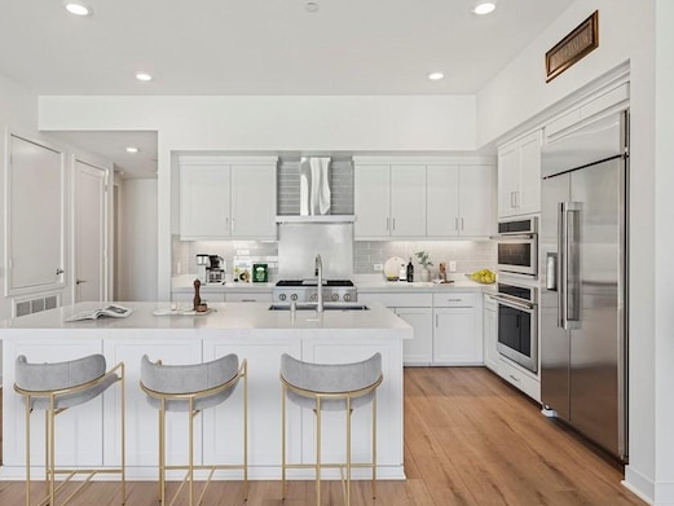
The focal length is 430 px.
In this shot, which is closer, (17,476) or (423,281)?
(17,476)

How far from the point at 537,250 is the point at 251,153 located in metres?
3.01

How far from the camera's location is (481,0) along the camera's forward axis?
2815 mm

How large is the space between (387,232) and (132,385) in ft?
10.7

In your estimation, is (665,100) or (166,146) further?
(166,146)

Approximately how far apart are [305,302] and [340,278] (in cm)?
92

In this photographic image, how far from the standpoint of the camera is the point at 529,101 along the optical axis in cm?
350

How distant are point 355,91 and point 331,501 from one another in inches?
144

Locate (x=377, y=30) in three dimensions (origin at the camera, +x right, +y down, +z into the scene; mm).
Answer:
(286, -1622, 3124)

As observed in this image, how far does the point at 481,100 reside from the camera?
14.6 ft

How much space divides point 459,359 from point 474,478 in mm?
2339

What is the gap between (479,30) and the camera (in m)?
3.20

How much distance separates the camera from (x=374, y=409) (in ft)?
7.30

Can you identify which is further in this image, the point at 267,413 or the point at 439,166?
the point at 439,166

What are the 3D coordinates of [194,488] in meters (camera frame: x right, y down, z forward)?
(-0.78, 1.29, 2.29)

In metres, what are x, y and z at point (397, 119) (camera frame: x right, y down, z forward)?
(0.64, -1.42, 4.60)

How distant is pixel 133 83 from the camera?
3.97 m

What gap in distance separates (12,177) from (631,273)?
498 cm

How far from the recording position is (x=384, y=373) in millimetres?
2456

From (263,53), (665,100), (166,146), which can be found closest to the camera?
(665,100)

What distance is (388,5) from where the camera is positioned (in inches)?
111

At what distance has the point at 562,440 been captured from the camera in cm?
305

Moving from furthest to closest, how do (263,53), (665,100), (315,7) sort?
(263,53) → (315,7) → (665,100)
